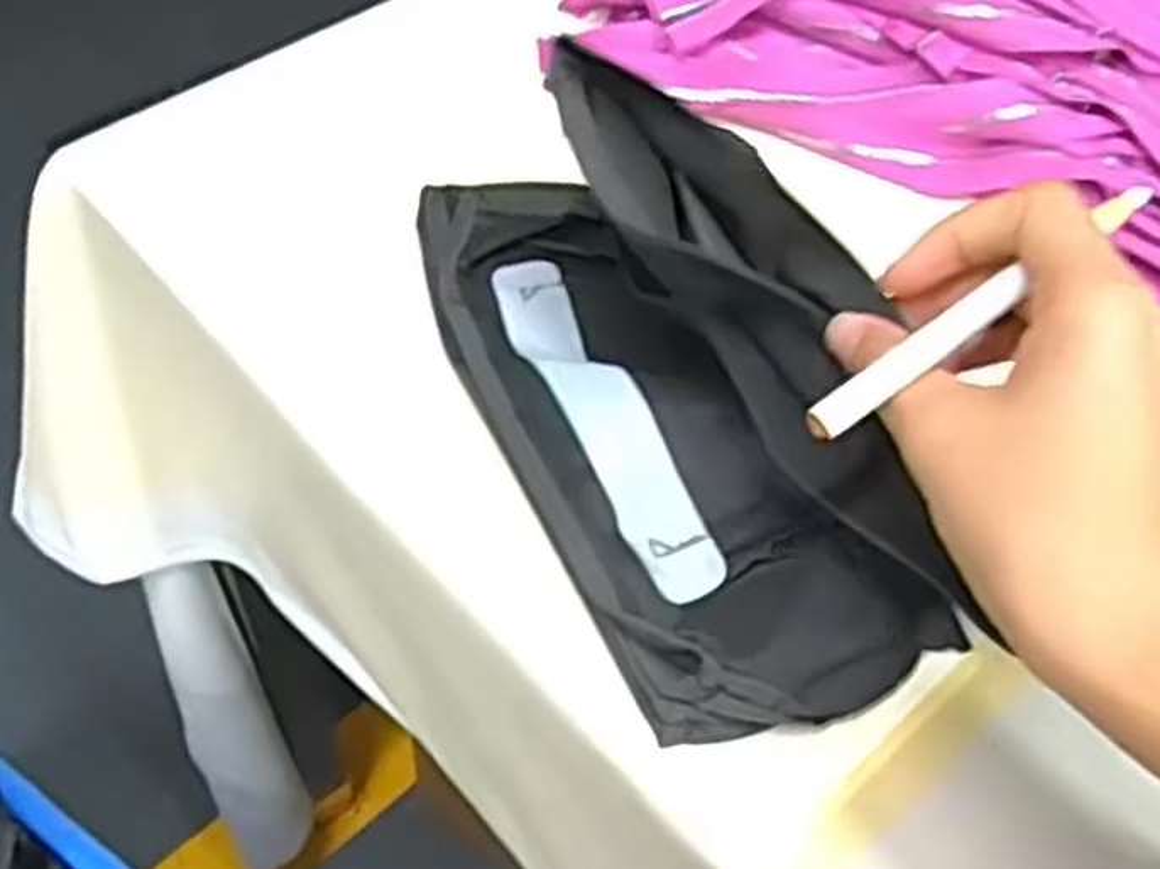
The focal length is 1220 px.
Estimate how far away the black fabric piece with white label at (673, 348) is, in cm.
39.6
